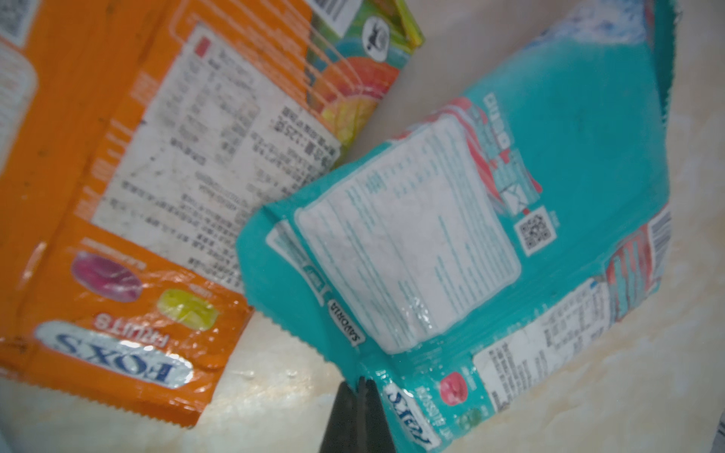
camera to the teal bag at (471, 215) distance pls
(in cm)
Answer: Approximately 8.6 cm.
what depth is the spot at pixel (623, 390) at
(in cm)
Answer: Approximately 16.1 cm.
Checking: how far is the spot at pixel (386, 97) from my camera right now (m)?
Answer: Approximately 0.094 m.
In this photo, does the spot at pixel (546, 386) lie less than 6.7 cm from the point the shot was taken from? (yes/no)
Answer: No.
